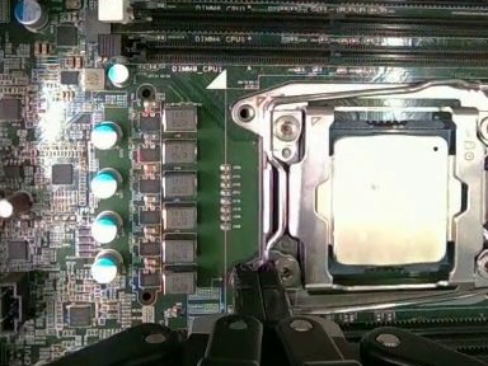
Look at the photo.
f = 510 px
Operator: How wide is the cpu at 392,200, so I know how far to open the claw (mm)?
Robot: 40 mm.
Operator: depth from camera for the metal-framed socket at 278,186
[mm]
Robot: 165 mm.
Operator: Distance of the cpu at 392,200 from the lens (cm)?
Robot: 16.5 cm.
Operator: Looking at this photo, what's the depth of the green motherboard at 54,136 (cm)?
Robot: 16.3 cm.
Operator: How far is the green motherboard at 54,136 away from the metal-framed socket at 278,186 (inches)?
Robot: 2.9 in.
